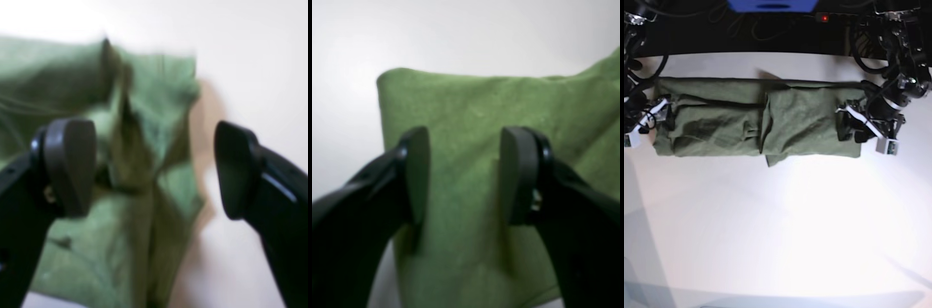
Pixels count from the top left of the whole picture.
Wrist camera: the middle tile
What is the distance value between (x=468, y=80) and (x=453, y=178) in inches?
2.28

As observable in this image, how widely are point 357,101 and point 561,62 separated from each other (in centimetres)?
15.6

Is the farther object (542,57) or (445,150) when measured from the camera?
(542,57)

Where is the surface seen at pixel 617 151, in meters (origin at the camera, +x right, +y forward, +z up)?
(0.098, 0.150, 0.001)

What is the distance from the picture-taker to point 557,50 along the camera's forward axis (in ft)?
0.617

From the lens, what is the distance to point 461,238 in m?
0.116

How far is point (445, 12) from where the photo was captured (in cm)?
16.4

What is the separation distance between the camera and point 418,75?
13.5 centimetres

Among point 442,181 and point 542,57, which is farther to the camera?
point 542,57

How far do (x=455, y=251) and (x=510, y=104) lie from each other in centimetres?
8.7

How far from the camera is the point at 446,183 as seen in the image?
122 mm

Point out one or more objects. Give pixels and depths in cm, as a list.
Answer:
- t-shirt (569, 120): 13.9 cm

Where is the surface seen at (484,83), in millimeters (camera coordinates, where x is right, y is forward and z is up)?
(11, 138, 42)

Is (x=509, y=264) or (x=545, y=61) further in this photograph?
(x=545, y=61)

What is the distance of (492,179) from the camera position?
0.127 m

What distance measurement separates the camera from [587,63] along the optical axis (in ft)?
0.645

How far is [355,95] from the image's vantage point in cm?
13.7

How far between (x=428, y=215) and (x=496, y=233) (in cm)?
3.8
